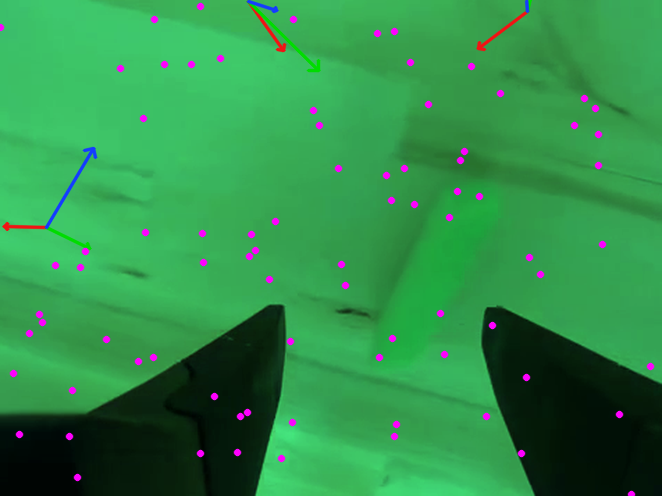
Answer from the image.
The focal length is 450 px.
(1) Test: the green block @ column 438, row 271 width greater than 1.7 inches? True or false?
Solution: false
